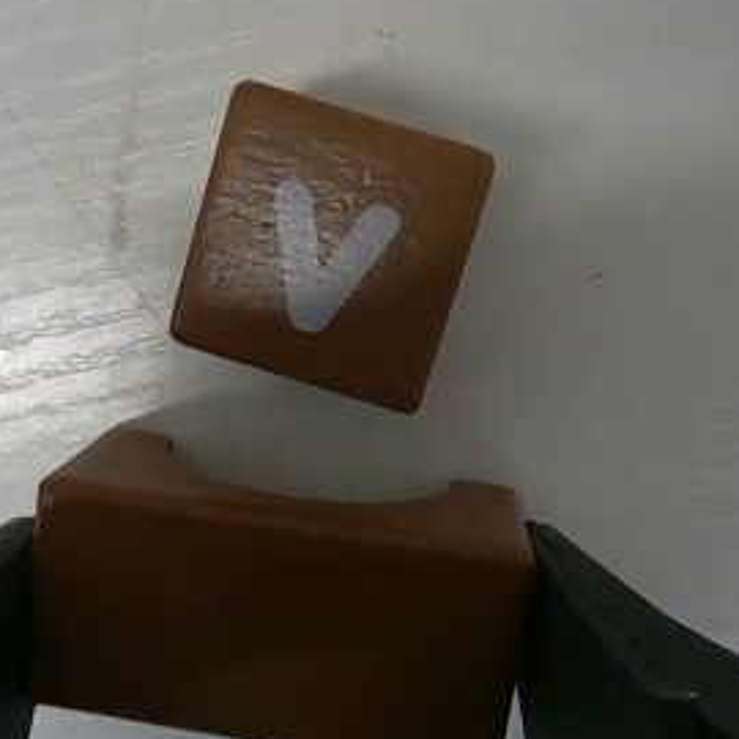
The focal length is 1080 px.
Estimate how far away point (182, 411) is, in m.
0.154
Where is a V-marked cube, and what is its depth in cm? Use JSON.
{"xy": [332, 244], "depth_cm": 11.8}
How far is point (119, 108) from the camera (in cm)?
14.6
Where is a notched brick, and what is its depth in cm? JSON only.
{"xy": [277, 625], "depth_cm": 12.7}
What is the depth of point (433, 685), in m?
0.127
